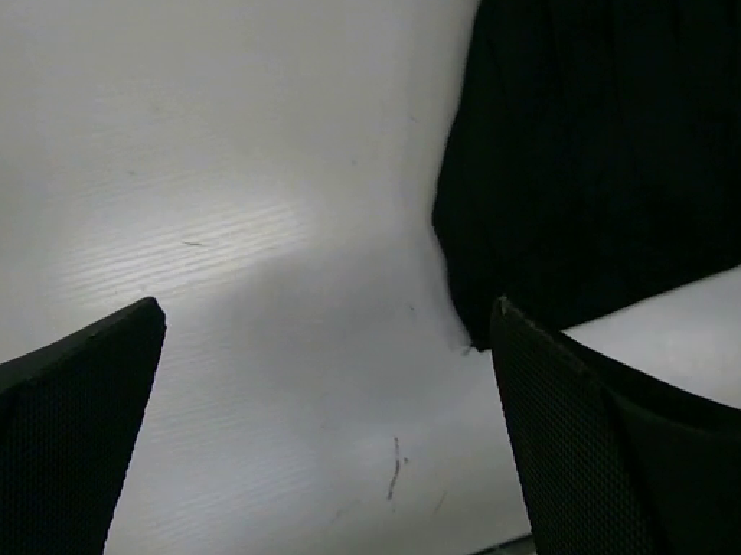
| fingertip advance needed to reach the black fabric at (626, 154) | 0.211 metres |
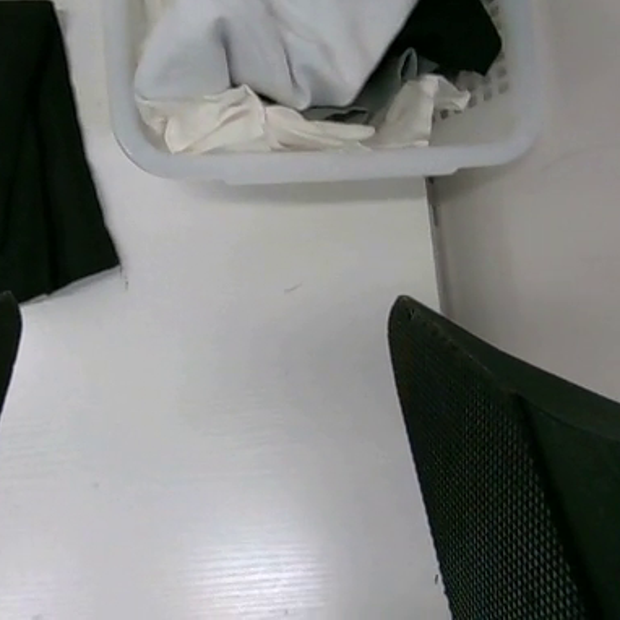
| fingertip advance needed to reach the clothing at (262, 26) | 0.223 metres |
